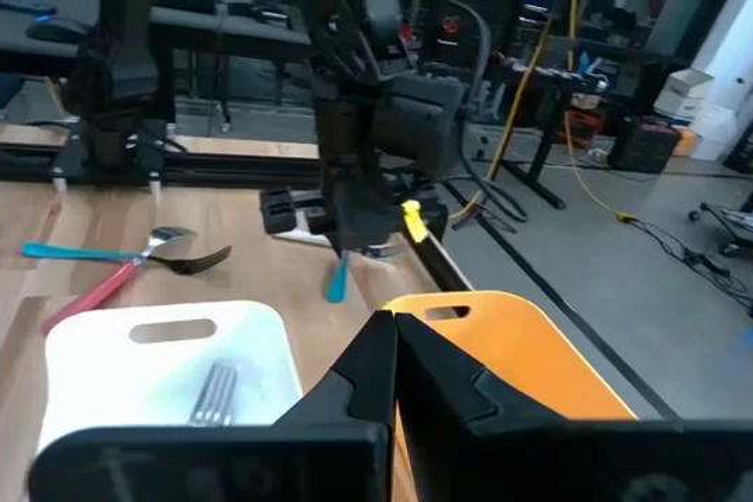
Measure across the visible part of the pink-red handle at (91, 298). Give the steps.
Real span ≈ 9.7 cm
Edges: (45, 331), (136, 267)
Span in pixels = sqrt((136 - 45)^2 + (331 - 267)^2) = 111 px
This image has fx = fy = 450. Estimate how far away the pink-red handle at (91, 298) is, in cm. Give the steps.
Distance = focal length * real span / span in pixels = 450 * 9.7 / 111 = 39.3 cm
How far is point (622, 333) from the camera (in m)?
2.010
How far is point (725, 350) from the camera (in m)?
2.042
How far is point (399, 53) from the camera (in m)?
0.363
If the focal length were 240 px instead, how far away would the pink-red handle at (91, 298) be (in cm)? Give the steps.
Distance = focal length * real span / span in pixels = 240 * 9.7 / 111 = 21.0 cm
